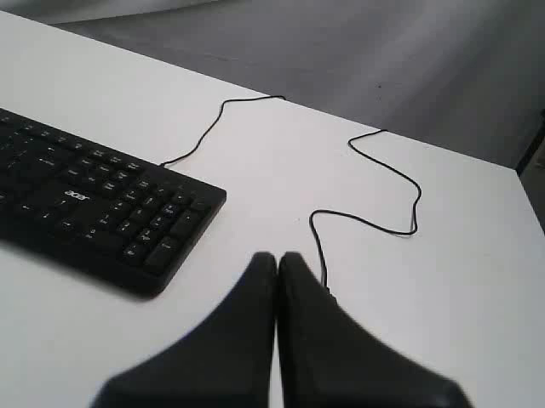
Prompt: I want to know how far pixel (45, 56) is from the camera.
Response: Pixel (45, 56) sits about 625 mm away.

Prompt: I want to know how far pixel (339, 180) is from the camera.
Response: Pixel (339, 180) sits about 529 mm away.

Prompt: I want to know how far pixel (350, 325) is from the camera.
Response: Pixel (350, 325) sits about 77 mm away.

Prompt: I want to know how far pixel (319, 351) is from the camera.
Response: Pixel (319, 351) sits about 66 mm away.

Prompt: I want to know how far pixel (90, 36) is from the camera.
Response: Pixel (90, 36) sits about 1189 mm away.

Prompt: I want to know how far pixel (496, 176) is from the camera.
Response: Pixel (496, 176) sits about 637 mm away.

